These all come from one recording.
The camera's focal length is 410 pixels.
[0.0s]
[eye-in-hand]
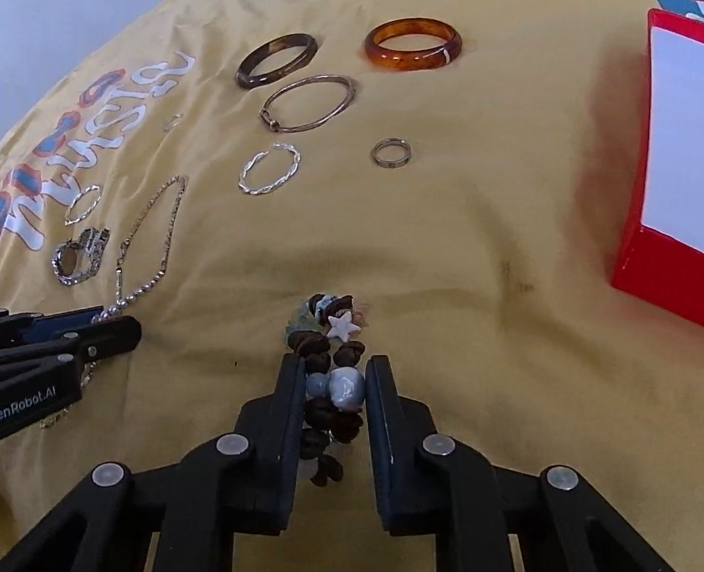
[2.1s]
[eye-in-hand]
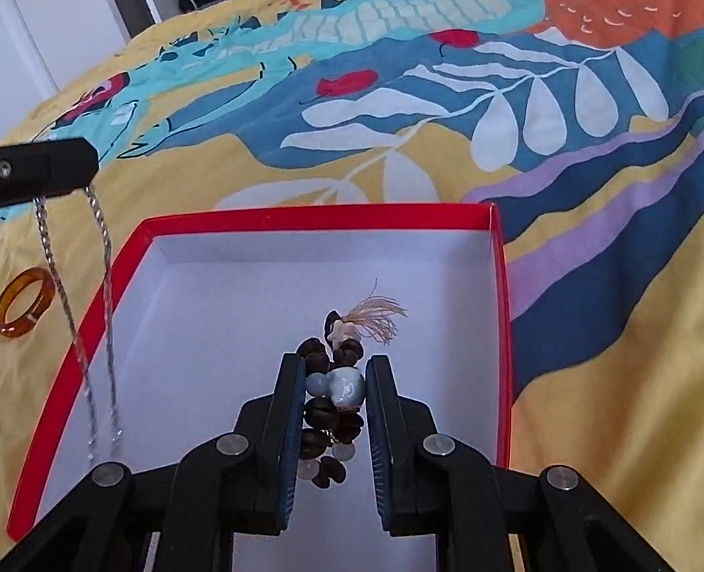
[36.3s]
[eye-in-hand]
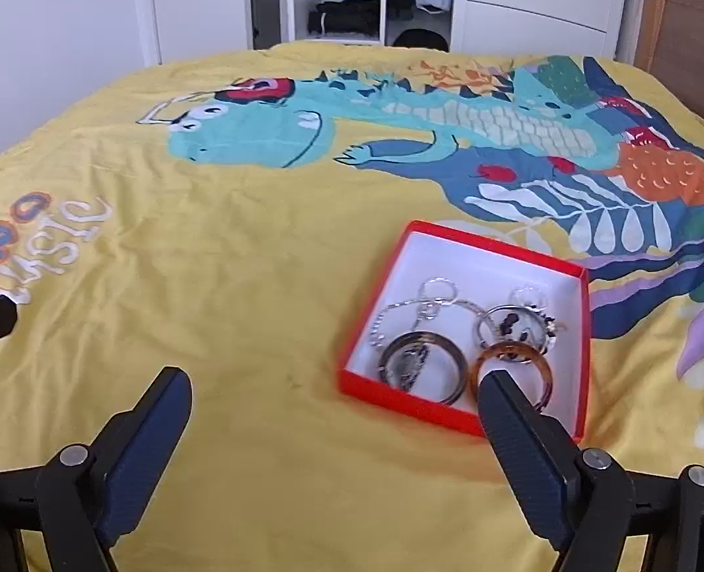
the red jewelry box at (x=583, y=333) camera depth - 13 in
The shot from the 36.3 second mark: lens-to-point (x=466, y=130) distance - 28 in
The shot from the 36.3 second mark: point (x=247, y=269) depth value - 17 in
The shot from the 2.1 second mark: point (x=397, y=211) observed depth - 7 in
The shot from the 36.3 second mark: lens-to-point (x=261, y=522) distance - 10 in
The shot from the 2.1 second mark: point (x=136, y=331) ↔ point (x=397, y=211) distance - 7 in
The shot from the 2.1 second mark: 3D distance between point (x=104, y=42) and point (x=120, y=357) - 77 in
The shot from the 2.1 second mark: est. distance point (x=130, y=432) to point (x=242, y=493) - 6 in
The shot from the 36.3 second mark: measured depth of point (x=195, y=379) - 13 in
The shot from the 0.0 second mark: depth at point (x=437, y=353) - 6 in
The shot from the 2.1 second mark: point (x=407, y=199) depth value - 9 in
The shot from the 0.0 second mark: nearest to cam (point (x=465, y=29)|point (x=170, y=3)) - Point (x=465, y=29)
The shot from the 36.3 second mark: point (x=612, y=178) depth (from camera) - 23 in
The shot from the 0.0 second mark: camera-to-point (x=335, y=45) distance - 12 in
